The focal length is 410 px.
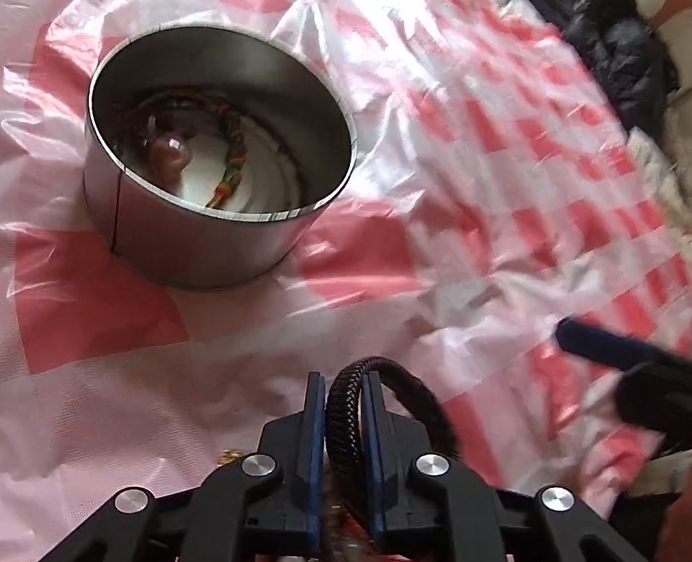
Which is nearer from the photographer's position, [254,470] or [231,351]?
[254,470]

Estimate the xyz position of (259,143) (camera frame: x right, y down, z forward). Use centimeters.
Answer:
(-4.0, -6.4, 18.1)

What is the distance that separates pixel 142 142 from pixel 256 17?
0.149 m

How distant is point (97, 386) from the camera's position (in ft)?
0.345

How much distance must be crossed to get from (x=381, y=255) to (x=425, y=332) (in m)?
0.041

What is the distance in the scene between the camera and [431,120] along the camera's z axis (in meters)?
0.283

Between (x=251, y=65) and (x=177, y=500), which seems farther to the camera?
(x=251, y=65)

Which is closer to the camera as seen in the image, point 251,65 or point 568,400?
point 251,65

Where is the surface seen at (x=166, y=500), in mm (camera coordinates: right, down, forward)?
(-37, 46, 71)

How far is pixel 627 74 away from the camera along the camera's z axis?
0.712 m

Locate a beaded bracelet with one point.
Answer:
[233, 160]

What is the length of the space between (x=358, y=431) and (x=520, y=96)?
0.504 meters

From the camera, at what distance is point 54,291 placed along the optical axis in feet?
0.362

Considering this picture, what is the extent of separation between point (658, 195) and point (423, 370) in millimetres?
874

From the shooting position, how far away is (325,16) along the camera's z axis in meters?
0.269

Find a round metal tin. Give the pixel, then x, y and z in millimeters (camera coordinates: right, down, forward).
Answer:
(220,247), at (-39, -10, 123)

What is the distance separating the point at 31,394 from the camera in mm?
92

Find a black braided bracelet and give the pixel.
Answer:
[401, 381]

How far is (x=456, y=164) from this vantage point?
0.277 metres

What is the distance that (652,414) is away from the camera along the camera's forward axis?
95 mm
